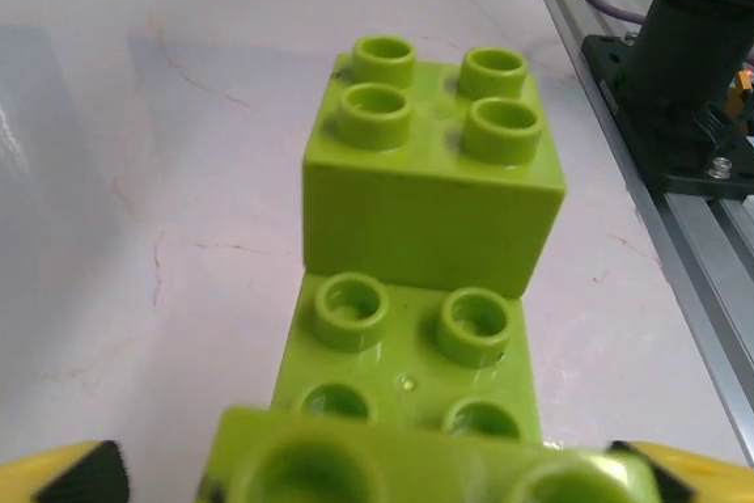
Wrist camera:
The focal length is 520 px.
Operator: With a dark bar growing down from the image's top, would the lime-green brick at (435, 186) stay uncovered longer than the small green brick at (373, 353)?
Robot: no
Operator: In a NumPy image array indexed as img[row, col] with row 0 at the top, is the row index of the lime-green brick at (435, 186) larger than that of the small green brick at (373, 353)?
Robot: no
